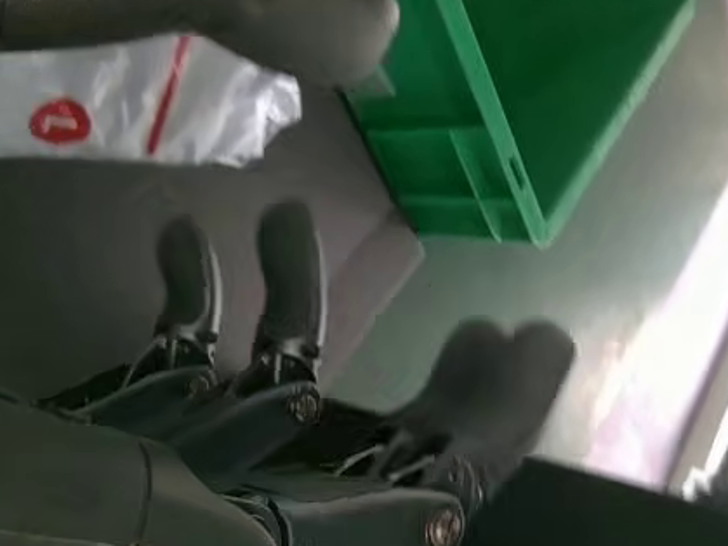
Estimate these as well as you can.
So how far away from us is the package @ column 96, row 105 in this picture in cm?
25.0cm

